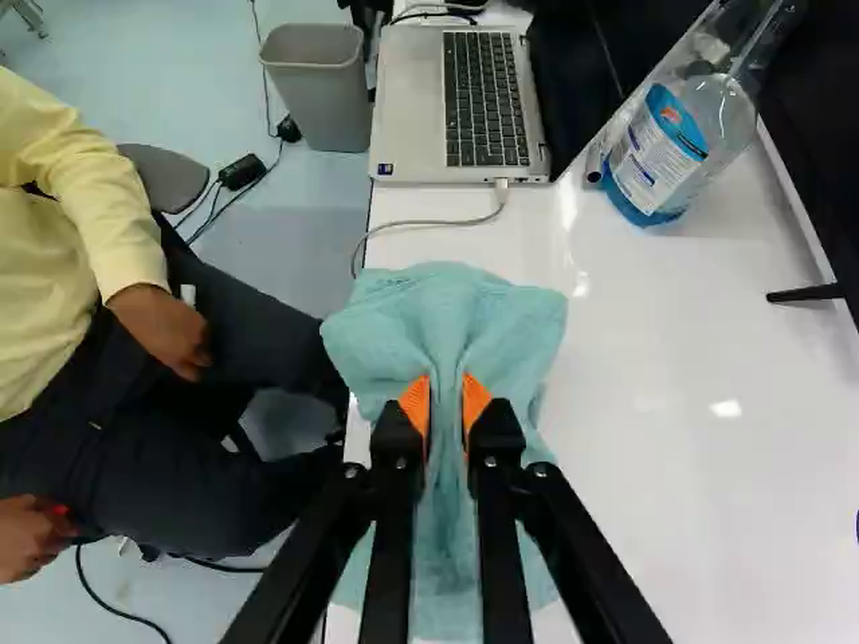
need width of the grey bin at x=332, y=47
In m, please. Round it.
0.33
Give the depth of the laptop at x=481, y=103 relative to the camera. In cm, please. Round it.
43
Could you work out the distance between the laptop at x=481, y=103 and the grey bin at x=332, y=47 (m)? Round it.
1.22
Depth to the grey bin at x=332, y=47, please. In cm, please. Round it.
122
